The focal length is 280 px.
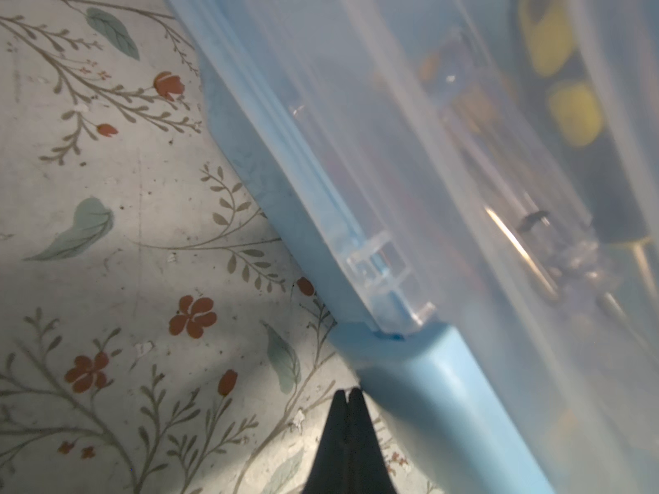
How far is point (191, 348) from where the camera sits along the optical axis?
116mm

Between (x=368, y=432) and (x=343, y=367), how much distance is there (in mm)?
63

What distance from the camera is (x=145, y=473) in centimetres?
10.7

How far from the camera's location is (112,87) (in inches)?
4.72

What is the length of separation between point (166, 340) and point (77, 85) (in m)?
0.100

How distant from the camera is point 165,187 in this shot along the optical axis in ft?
0.398

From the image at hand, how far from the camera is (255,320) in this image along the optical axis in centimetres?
12.6

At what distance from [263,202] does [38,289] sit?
0.270ft

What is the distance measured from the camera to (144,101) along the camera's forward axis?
0.404ft

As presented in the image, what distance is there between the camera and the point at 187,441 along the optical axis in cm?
11.2

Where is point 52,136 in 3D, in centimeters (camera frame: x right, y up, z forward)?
(-10.3, 3.9, 11.2)

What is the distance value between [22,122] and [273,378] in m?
0.131

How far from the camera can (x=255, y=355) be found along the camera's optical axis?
12.4cm

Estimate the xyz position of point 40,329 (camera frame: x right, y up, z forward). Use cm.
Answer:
(-10.0, -2.7, 10.3)
